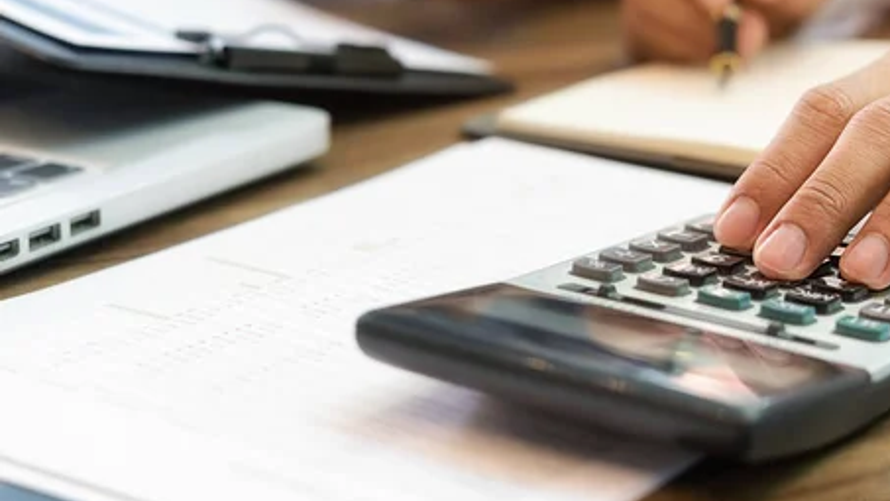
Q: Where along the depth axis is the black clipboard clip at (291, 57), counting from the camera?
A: The black clipboard clip at (291, 57) sits about 33.3 in away.
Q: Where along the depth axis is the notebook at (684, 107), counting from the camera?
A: The notebook at (684, 107) sits about 34.2 in away.
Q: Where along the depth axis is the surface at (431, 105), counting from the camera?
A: The surface at (431, 105) sits about 36.3 in away.
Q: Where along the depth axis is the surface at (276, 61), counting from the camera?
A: The surface at (276, 61) sits about 33.1 in away.
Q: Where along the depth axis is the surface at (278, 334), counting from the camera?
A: The surface at (278, 334) sits about 26.2 in away.
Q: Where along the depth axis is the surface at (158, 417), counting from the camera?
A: The surface at (158, 417) sits about 24.5 in away.
